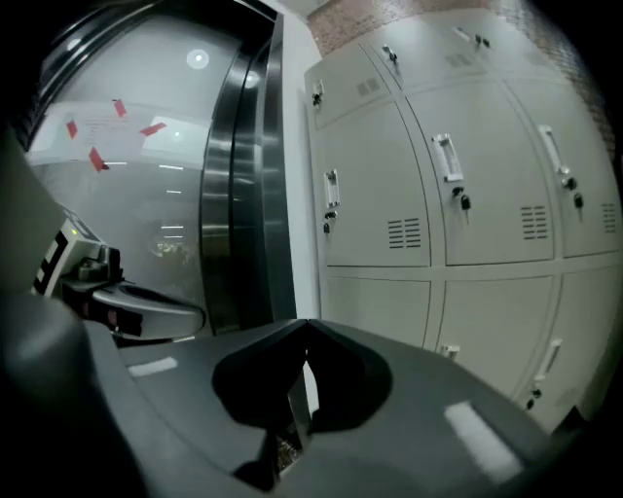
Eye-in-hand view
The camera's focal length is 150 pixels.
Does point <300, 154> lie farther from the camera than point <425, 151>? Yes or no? Yes
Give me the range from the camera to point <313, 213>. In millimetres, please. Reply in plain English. The scene depth at point <313, 213> is 448 millimeters.
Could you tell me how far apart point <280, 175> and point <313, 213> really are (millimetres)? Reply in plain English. A straight line from point <280, 175> to point <313, 213> would be 151 millimeters long.
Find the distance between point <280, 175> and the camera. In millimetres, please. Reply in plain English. The estimated depth of point <280, 175> from the camera is 353 millimeters.
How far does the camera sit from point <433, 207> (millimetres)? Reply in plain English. The range from the camera to point <433, 207> is 238 millimeters.
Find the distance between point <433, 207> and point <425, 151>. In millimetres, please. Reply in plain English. From point <433, 207> to point <425, 151> it is 125 millimeters.
